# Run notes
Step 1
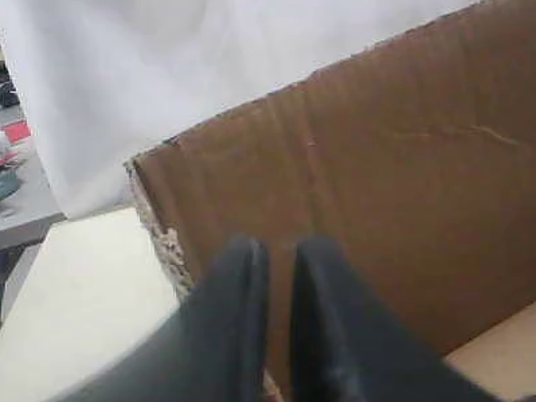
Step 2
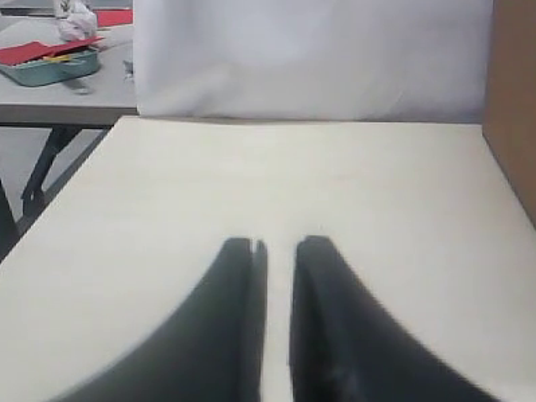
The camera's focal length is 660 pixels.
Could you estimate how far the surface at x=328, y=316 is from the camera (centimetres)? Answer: 8.8 cm
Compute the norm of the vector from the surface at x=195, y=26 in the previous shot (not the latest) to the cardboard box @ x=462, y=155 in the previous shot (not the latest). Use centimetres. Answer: 38.3 cm
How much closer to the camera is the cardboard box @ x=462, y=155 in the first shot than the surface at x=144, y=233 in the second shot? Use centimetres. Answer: 19.0 cm
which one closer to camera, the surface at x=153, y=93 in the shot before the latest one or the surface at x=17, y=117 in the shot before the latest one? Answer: The surface at x=153, y=93 in the shot before the latest one
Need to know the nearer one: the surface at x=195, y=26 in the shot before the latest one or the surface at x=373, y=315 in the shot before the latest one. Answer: The surface at x=373, y=315 in the shot before the latest one
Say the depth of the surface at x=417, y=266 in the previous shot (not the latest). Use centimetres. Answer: 39.2 cm
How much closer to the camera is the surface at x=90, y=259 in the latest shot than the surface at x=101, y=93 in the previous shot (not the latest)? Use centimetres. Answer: 15.8 cm
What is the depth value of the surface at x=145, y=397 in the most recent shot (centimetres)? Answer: 6.7 cm
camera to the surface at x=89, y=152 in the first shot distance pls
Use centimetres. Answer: 72.9 cm
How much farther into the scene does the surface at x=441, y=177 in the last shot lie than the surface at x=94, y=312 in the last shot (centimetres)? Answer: 13.0 cm
